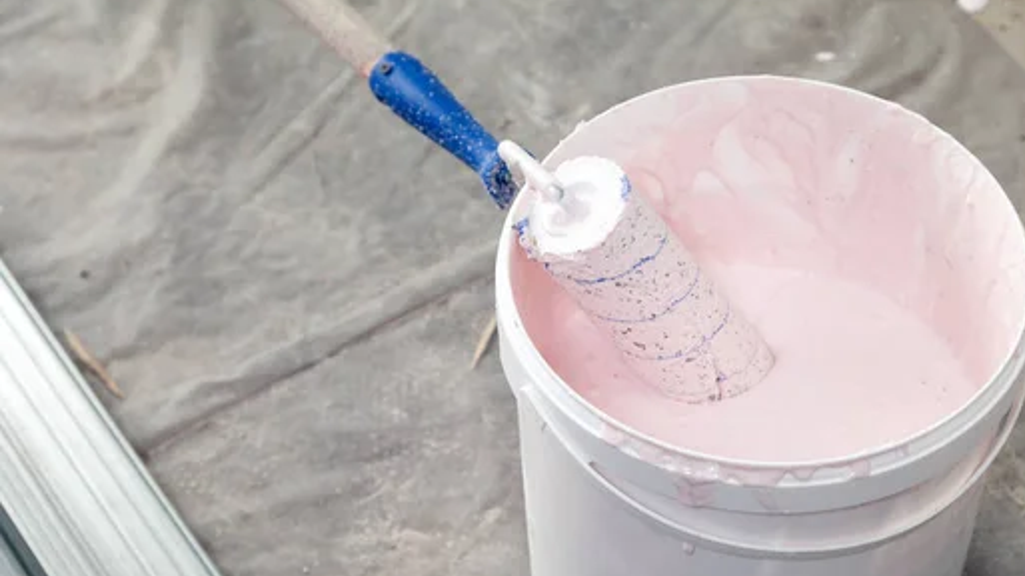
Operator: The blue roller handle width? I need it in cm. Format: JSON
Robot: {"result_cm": 2.6}
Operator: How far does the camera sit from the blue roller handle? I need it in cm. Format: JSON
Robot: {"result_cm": 116.1}
